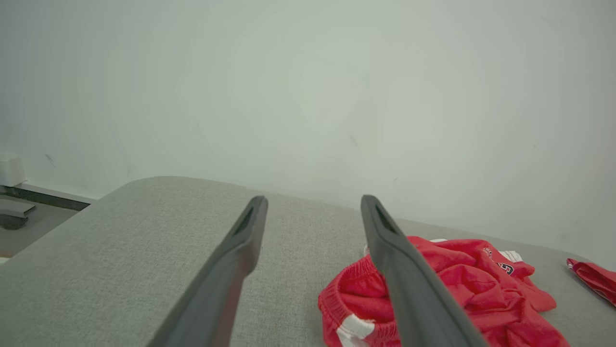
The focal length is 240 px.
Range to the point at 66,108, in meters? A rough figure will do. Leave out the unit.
0.63
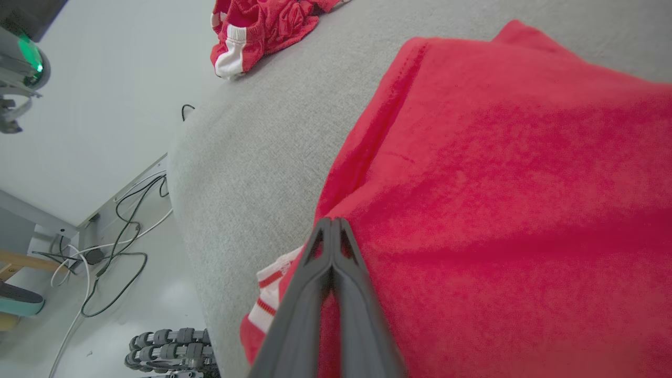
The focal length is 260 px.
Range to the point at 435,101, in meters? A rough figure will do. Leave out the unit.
0.10
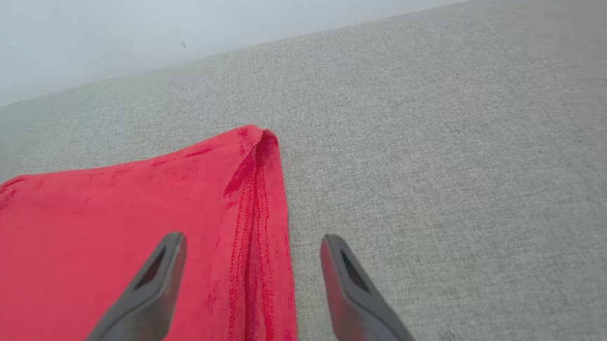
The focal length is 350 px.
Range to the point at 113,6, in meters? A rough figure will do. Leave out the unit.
0.54
